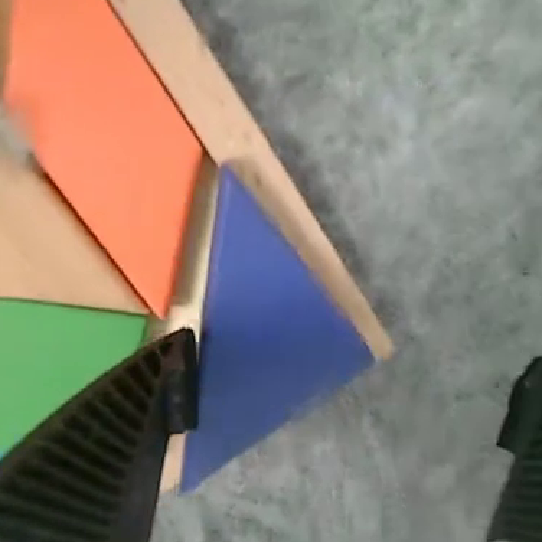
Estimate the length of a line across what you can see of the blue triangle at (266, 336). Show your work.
Physical size ≈ 3.3 cm
Opposite edges: (204, 329), (368, 350)
Size in the image = √((368 - 204)² + (350 - 329)²) = 165 px
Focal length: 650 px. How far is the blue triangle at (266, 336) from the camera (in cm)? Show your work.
Depth = focal length · physical size / size in the image = 650 · 3.3 / 165 = 13.0 cm
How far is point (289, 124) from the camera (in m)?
0.127
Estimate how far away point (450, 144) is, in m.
0.132
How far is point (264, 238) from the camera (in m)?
0.116
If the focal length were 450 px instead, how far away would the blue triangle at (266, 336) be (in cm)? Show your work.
Depth = focal length · physical size / size in the image = 450 · 3.3 / 165 = 9.0 cm
